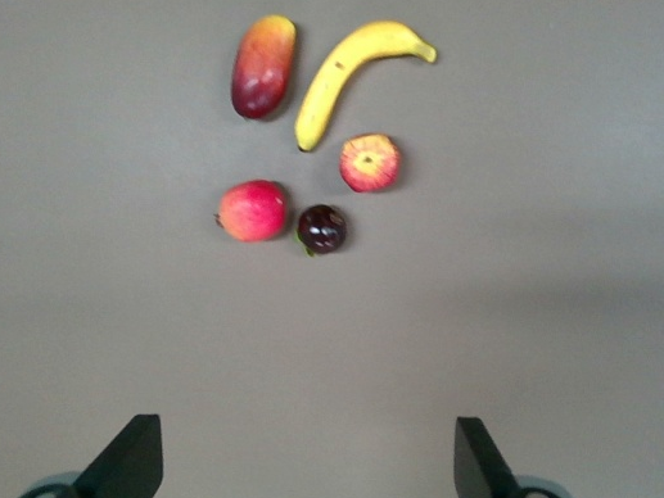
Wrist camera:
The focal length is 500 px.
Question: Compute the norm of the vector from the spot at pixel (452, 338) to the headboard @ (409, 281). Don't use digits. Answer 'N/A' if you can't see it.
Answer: N/A

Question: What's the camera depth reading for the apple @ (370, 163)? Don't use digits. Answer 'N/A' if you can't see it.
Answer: Twenty-two inches

